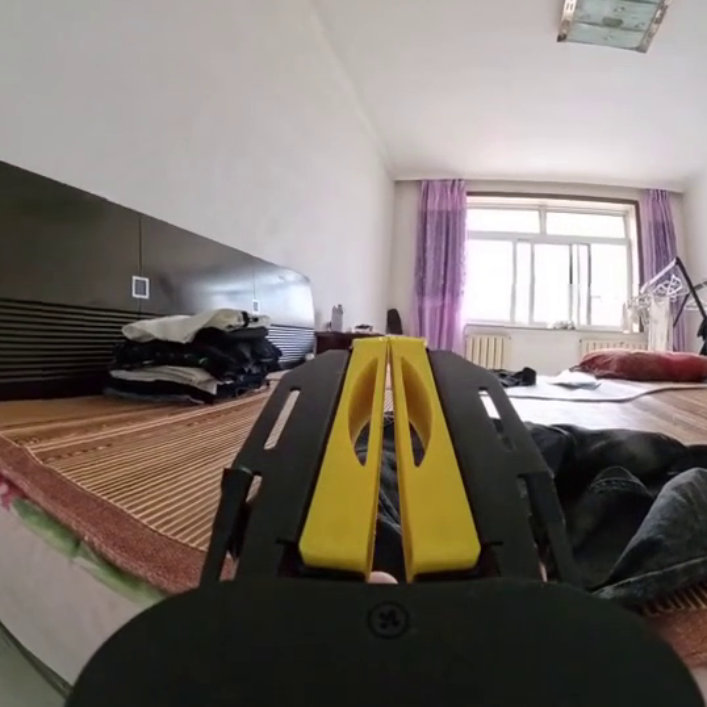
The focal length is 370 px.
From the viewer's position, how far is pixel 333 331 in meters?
2.923

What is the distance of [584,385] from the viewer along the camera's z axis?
1.423 m

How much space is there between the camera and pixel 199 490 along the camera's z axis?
0.422 meters

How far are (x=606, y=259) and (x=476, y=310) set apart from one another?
201.1cm

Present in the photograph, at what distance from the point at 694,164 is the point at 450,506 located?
562.3 cm

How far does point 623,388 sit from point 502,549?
1596 millimetres

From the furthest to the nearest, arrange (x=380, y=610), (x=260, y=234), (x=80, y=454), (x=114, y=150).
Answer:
(x=260, y=234), (x=114, y=150), (x=80, y=454), (x=380, y=610)

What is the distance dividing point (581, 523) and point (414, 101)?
4.126 metres

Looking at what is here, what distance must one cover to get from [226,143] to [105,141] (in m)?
0.791

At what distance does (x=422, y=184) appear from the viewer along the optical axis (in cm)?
494.4

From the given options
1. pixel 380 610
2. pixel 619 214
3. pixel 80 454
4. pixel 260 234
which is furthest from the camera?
pixel 619 214

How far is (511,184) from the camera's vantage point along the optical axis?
455.4 centimetres

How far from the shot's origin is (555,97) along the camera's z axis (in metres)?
2.797

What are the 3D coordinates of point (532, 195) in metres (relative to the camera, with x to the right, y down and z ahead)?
(2.467, -2.189, 4.472)

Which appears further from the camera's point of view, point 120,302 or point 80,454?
point 120,302

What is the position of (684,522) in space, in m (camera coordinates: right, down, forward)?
(0.277, 0.149, 0.217)

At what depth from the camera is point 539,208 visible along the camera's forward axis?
458.1 centimetres

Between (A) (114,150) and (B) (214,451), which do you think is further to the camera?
(A) (114,150)

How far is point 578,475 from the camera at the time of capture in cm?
36.6

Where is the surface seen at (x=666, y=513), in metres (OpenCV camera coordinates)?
(0.266, 0.142, 0.230)

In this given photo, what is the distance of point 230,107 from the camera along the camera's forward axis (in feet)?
5.469

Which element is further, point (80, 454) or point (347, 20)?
point (347, 20)

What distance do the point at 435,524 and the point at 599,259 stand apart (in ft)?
18.223
